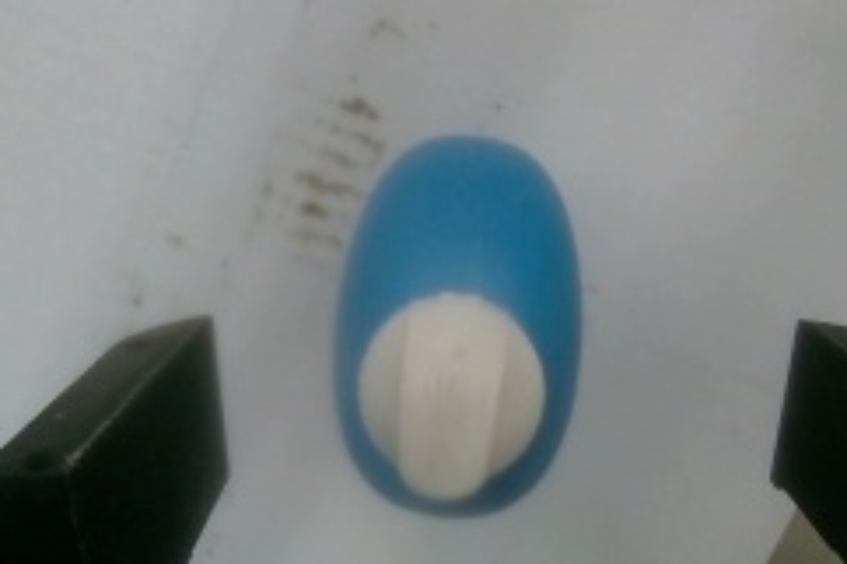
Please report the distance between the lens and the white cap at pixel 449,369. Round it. ~13 centimeters
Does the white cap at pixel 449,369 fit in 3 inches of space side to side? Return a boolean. true
